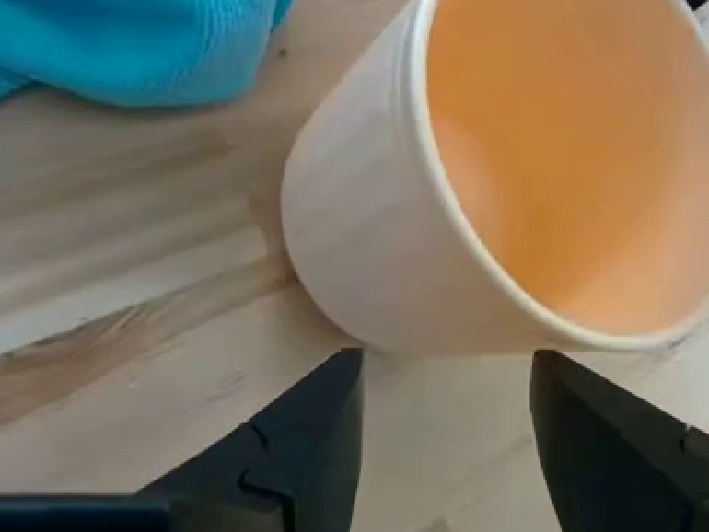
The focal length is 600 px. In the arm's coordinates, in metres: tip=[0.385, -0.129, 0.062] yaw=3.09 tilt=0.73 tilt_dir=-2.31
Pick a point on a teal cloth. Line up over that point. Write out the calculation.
Teal cloth: pixel (30, 23)
Going straight down, the gripper lands at: (313, 383)
Offset right in the picture ≈ -0.078 m
Offset up in the picture ≈ 0.078 m
Picture right, in the arm's axes = (cos(yaw), sin(yaw)) = (cos(3.09), sin(3.09)) = (-0.999, 0.052)
Picture up, in the arm's axes = (-sin(yaw), cos(yaw)) = (-0.052, -0.999)
Move = offset right · picture right + offset up · picture up = -0.078 · (-0.999, 0.052) + 0.078 · (-0.052, -0.999) = (0.074, -0.082) m
Goal = tip + move = (0.385, -0.129) + (0.074, -0.082) = (0.459, -0.211) m
Length of the move = √(0.074² + (-0.082)²) = 0.110 m
Lined up to begin with (within 0.02 m)? 0.110 ≥ 0.02, so no
